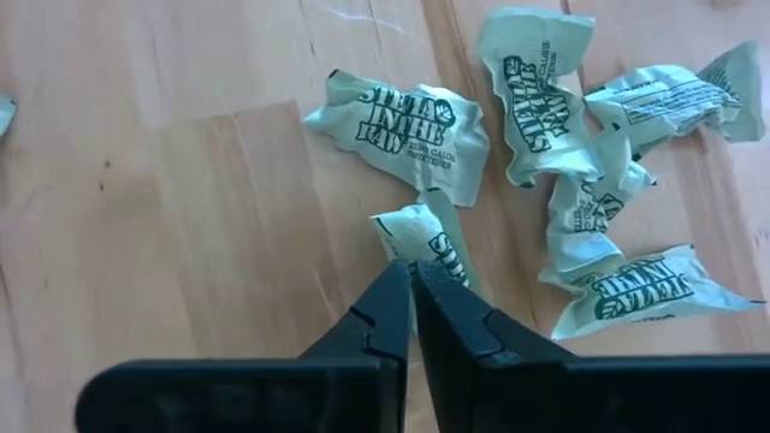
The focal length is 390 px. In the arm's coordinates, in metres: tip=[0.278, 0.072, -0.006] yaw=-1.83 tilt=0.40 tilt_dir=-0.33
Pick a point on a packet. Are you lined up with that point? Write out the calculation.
Packet: at (413, 131)
Going straight down, the gripper lands at: (417, 278)
Error right in the image ≈ -0.003 m
Error up in the image ≈ 0.041 m
Image right, in the arm's axes = (cos(yaw), sin(yaw)) = (cos(-1.83), sin(-1.83)) = (-0.256, -0.967)
Image up, in the arm's axes = (-sin(yaw), cos(yaw)) = (0.967, -0.256)
Move = error right * image right + error up * image up = -0.003 * (-0.256, -0.967) + 0.041 * (0.967, -0.256) = (0.040, -0.008) m
Target = tip + move = (0.278, 0.072) + (0.040, -0.008) = (0.318, 0.064) m
Length of the move = sqrt(0.040^2 + (-0.008)^2) = 0.041 m
Lined up (within 0.02 m)? 0.041 >= 0.02, so no
